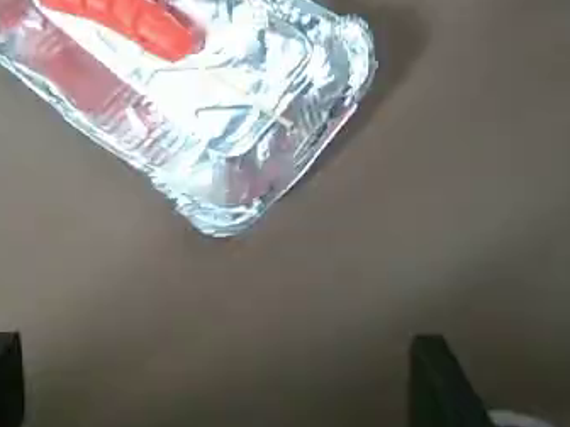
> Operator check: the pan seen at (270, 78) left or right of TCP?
right
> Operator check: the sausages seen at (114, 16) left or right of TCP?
left
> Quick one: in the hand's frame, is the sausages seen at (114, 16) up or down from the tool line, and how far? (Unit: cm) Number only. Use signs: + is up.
8.9
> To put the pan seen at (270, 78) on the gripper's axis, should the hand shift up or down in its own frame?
up
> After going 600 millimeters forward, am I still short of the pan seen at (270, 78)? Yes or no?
No.
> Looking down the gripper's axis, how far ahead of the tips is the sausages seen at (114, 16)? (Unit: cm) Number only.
25.6
